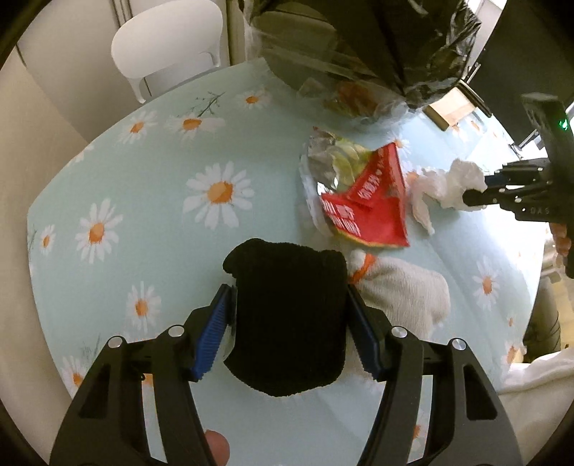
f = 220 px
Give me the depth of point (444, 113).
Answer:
Roughly 24.3 centimetres.
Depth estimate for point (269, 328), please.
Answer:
9.2 centimetres.
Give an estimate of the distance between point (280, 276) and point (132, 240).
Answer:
Best guess: 14.2 centimetres.
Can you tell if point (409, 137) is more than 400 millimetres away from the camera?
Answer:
Nope.
